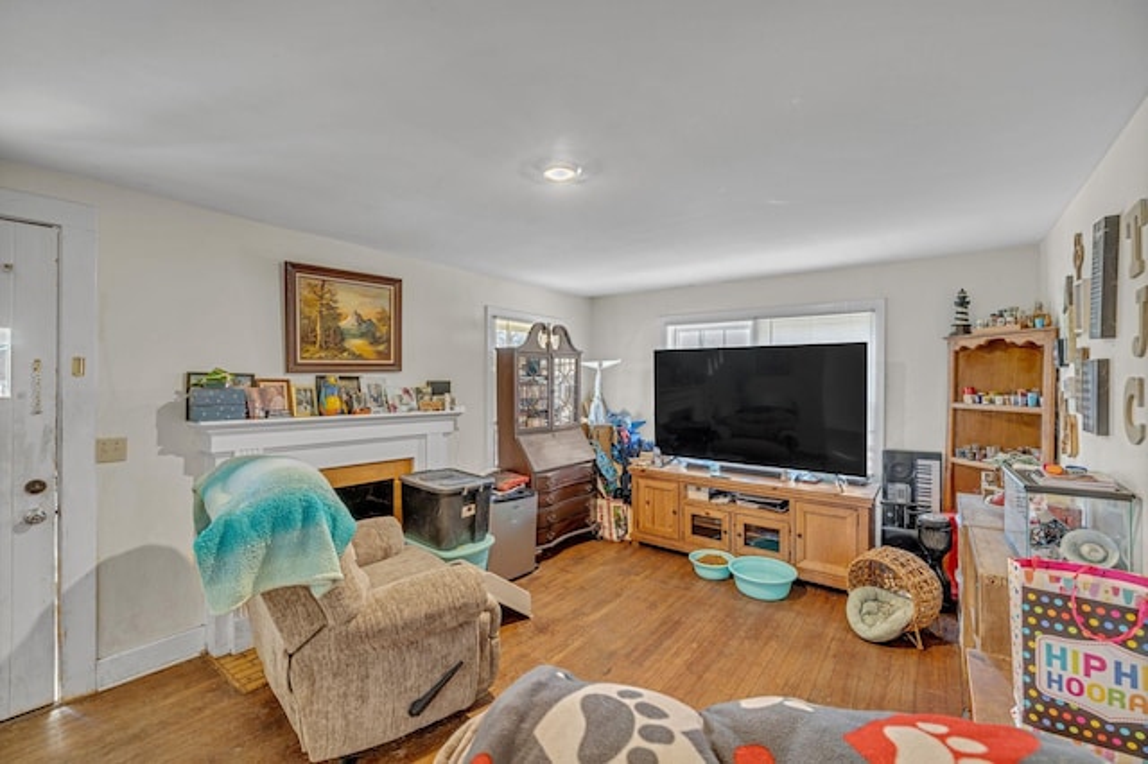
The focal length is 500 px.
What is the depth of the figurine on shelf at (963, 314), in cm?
336.5
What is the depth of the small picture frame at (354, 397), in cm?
325.4
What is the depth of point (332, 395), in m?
3.12
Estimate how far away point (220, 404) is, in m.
2.58
